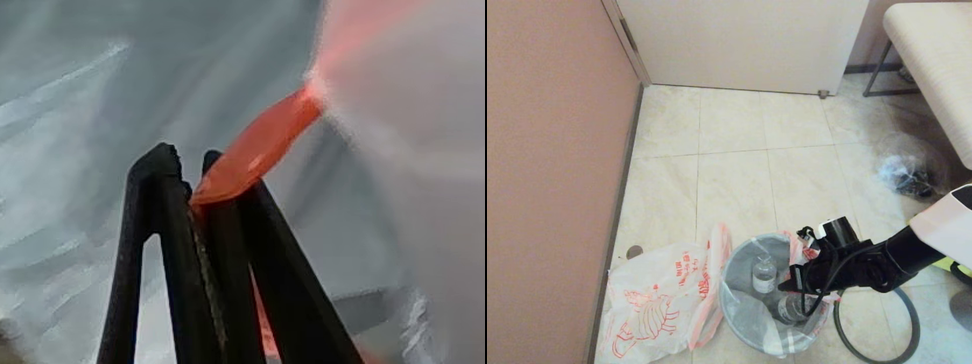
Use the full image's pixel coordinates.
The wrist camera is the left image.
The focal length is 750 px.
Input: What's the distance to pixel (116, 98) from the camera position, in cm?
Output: 22.2 cm
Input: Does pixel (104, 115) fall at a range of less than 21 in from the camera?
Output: yep
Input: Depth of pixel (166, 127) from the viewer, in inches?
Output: 9.0 in
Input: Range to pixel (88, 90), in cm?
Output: 21.7 cm
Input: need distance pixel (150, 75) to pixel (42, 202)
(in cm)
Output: 5.0 cm
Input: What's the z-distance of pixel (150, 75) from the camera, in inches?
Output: 8.9 in
